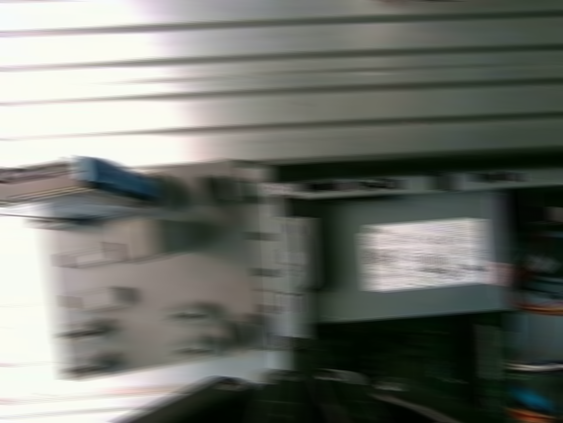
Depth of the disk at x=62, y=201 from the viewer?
24.8 cm

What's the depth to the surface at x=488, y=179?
21.9 cm

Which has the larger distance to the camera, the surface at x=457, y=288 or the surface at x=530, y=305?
the surface at x=530, y=305

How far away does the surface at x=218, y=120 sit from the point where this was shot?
38.4 cm

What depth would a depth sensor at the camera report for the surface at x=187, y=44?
38.6 cm

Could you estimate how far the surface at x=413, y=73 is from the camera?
39.0 cm

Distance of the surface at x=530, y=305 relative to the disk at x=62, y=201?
42.7 cm

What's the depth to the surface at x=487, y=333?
34.5 cm

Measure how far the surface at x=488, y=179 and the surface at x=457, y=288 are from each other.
7.3 cm

